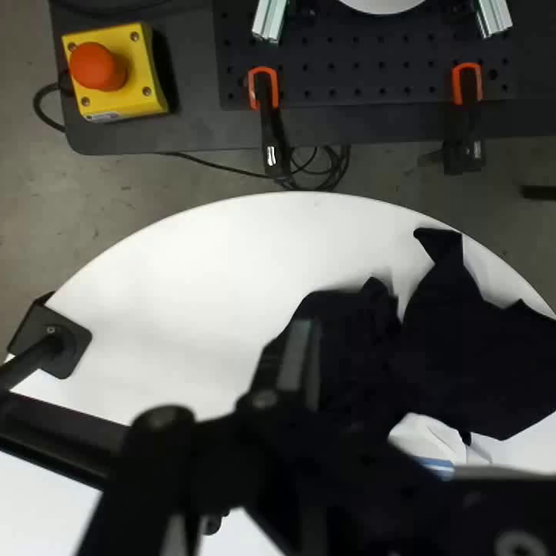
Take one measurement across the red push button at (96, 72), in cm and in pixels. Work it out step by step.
True size ≈ 4.0 cm
Edges: (93, 89), (103, 45)
Apparent size = √((103 − 93)² + (89 − 45)²) = 45 px
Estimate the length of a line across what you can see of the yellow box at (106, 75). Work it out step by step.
True size ≈ 7.7 cm
Edges: (70, 82), (155, 66)
Apparent size = √((155 − 70)² + (82 − 66)²) = 86 px
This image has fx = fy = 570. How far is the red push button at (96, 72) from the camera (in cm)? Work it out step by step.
Depth = focal length × true size ÷ apparent size = 570 × 4.0 ÷ 45 = 50.7 cm
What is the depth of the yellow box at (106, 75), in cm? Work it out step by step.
Depth = focal length × true size ÷ apparent size = 570 × 7.7 ÷ 86 = 51.0 cm
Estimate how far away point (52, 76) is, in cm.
140.2
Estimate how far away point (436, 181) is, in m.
1.405
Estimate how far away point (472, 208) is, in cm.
142.2
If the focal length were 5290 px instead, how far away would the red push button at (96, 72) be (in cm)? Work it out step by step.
Depth = focal length × true size ÷ apparent size = 5290 × 4.0 ÷ 45 = 470.2 cm
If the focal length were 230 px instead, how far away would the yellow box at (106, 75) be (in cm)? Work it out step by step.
Depth = focal length × true size ÷ apparent size = 230 × 7.7 ÷ 86 = 20.6 cm
